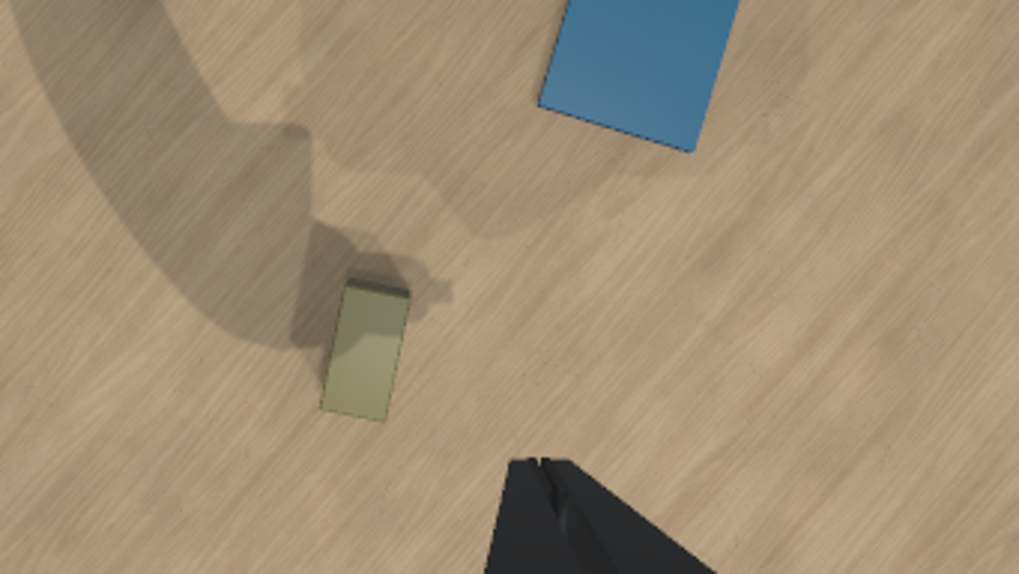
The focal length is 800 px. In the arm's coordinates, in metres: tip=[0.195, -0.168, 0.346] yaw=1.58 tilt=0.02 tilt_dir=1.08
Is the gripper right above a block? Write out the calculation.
Block: at (366, 351)
Where the gripper would land: (451, 310)
Error right in the image ≈ -0.044 m
Error up in the image ≈ -0.016 m
Image right, in the arm's axes = (cos(yaw), sin(yaw)) = (cos(1.58), sin(1.58)) = (-0.009, 1.000)
Image up, in the arm's axes = (-sin(yaw), cos(yaw)) = (-1.000, -0.009)
Move = error right × image right + error up × image up = -0.044 × (-0.009, 1.000) + (-0.016) × (-1.000, -0.009) = (0.016, -0.044) m
Goal = tip + move = (0.195, -0.168) + (0.016, -0.044) = (0.211, -0.212) m
Length of the move = √(0.016² + (-0.044)²) = 0.047 m
Lined up (within 0.02 m)? 0.047 ≥ 0.02, so no
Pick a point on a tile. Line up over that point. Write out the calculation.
Tile: at (637, 52)
Where the gripper would land: (451, 310)
Error right in the image ≈ 0.098 m
Error up in the image ≈ 0.141 m
Image right, in the arm's axes = (cos(yaw), sin(yaw)) = (cos(1.58), sin(1.58)) = (-0.009, 1.000)
Image up, in the arm's axes = (-sin(yaw), cos(yaw)) = (-1.000, -0.009)
Move = error right × image right + error up × image up = 0.098 × (-0.009, 1.000) + 0.141 × (-1.000, -0.009) = (-0.142, 0.097) m
Goal = tip + move = (0.195, -0.168) + (-0.142, 0.097) = (0.053, -0.071) m
Length of the move = √((-0.142)² + 0.097²) = 0.172 m
Already lined up (within 0.02 m)? 0.172 ≥ 0.02, so no
